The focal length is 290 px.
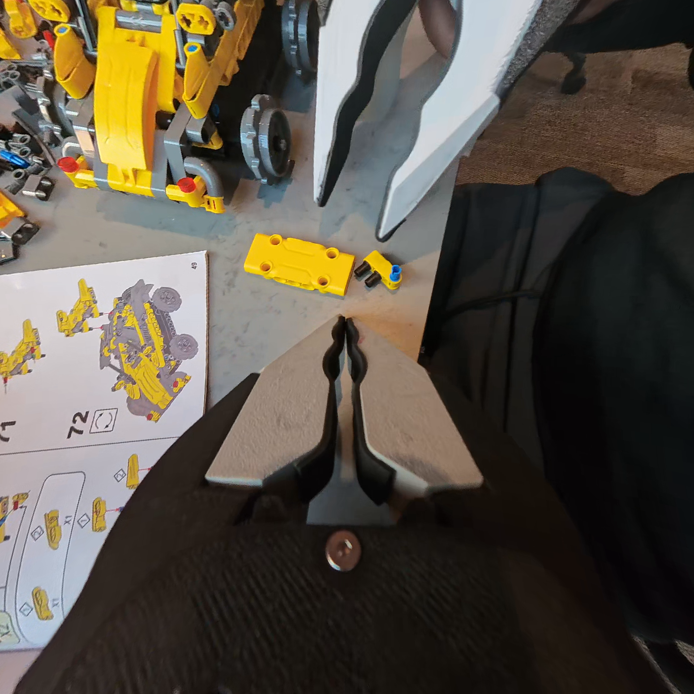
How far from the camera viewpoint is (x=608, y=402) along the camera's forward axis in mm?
176

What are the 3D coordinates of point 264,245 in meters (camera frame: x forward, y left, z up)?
(0.159, 0.045, 0.055)

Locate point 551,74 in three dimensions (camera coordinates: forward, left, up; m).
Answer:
(1.044, -0.732, 0.978)

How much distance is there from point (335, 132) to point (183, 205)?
0.106 meters

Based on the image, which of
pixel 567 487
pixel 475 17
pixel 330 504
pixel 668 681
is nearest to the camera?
pixel 475 17

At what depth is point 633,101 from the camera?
1005 mm

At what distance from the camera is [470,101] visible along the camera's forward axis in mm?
105

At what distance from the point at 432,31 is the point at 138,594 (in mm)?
232

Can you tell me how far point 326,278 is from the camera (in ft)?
0.510

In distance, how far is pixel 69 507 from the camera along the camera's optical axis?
128 millimetres

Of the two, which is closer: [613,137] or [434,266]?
[434,266]

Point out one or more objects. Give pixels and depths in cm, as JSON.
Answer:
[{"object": "small yellow connector", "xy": [380, 269], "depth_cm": 15.3}, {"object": "yellow panel", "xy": [299, 264], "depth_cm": 15.6}]

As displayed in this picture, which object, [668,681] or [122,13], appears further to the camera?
[668,681]

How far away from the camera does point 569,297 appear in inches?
8.48

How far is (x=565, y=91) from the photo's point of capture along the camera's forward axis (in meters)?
1.021

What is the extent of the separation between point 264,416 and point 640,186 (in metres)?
1.391

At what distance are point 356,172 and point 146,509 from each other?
0.615ft

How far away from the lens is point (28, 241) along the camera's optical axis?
0.173m
